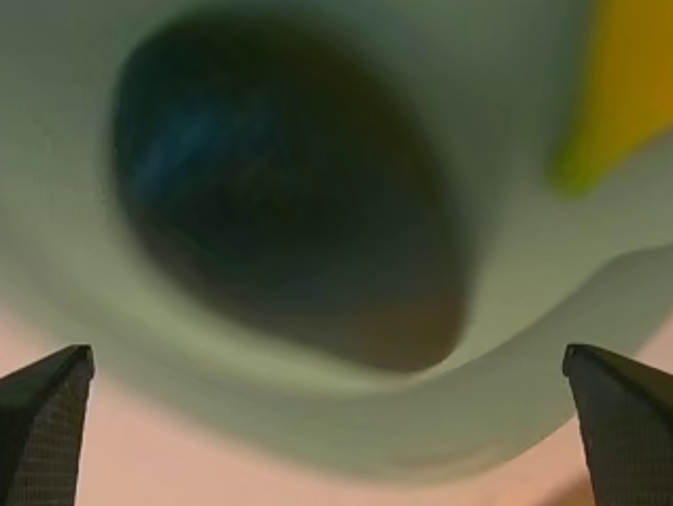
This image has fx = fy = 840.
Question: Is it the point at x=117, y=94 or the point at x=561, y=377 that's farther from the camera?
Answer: the point at x=561, y=377

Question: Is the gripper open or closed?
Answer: The gripper is open.

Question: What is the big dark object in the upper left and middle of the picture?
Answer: An avocado

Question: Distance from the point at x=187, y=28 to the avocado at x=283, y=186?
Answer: 0.044 m

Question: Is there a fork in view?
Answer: No, there is no fork in view.

